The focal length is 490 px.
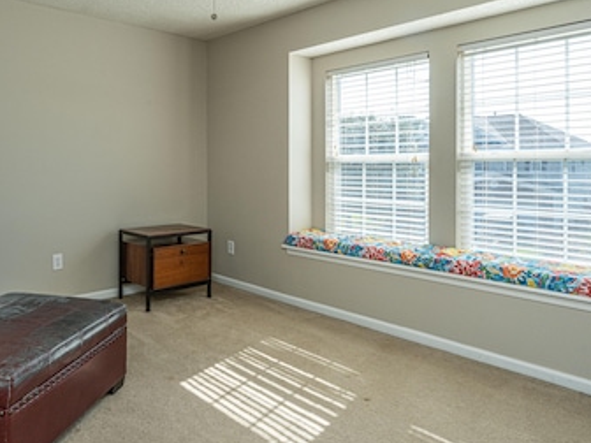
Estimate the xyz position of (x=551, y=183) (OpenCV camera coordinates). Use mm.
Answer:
(1503, -253, 3279)

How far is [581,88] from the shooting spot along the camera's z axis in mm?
3115

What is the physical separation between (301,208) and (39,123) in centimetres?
234

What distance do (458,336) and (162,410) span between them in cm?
195

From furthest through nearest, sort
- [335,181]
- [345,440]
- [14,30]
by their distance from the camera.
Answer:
[335,181] > [14,30] > [345,440]

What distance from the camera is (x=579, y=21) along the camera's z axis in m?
3.05

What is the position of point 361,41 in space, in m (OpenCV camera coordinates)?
(0.50, -1.42, 3.85)

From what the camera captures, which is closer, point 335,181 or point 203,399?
point 203,399

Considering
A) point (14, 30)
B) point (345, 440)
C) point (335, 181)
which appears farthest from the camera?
point (335, 181)

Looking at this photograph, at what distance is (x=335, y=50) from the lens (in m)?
4.12

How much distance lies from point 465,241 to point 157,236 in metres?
2.29

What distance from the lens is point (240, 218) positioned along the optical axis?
15.5 feet

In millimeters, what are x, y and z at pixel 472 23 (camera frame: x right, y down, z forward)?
(1160, -1346, 3433)

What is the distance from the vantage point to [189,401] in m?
2.55

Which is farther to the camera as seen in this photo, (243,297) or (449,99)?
(243,297)

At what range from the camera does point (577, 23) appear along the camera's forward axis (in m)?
3.06

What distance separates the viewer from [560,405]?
112 inches

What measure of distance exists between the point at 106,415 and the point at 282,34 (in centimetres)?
325

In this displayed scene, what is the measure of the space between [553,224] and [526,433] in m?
1.32

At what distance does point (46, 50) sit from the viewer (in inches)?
140

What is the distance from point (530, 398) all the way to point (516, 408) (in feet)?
0.58

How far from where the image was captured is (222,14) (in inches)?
156

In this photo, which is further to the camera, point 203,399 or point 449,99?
point 449,99
